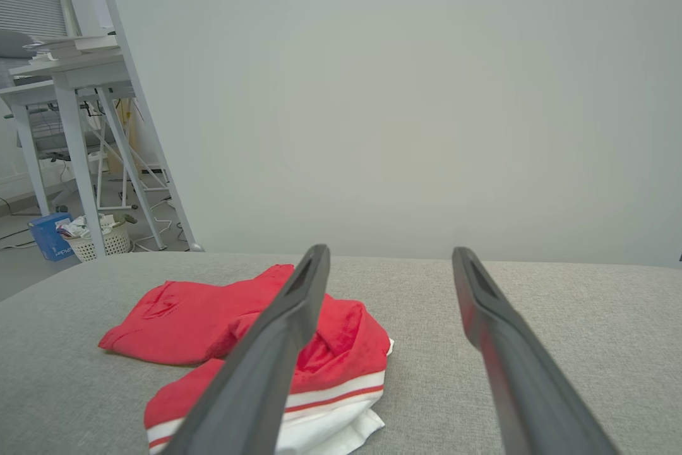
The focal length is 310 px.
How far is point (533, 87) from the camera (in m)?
0.503
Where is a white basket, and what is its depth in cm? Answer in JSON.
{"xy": [115, 239], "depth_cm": 134.7}
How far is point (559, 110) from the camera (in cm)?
50.8
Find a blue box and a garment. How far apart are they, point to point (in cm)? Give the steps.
Blue box: pixel (56, 250), depth ≈ 141.6 cm
Garment: pixel (185, 324), depth ≈ 32.5 cm
Offset in the image plane ≈ 133.8 cm
Depth offset = 141.6 - 32.5 = 109.1 cm
Total distance = √(offset in the image plane² + depth offset²) = √(133.8² + 109.1²) = 172.6 cm
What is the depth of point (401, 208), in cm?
65.7
